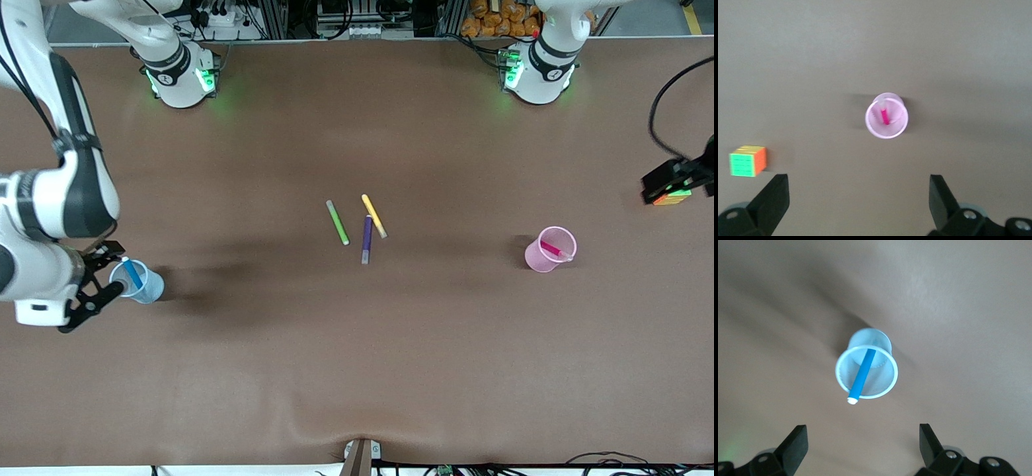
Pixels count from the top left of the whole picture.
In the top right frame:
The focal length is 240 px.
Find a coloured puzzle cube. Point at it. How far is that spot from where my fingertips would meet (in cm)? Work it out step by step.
Where the fingertips would meet: at (859, 190), depth: about 16.4 cm
Coloured puzzle cube: at (748, 160), depth: about 59.9 cm
Ahead = object depth - fingertip depth = 59.9 - 16.4 = 43.5 cm
Right of the fingertips: about -30.6 cm
Down from the fingertips: about 9.2 cm
Straight-line distance = sqrt(ahead^2 + right^2 + down^2) = sqrt(43.5^2 + (-30.6)^2 + 9.2^2) = 54.0 cm
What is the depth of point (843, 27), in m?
0.583
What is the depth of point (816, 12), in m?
0.581
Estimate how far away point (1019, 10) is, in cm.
54.8
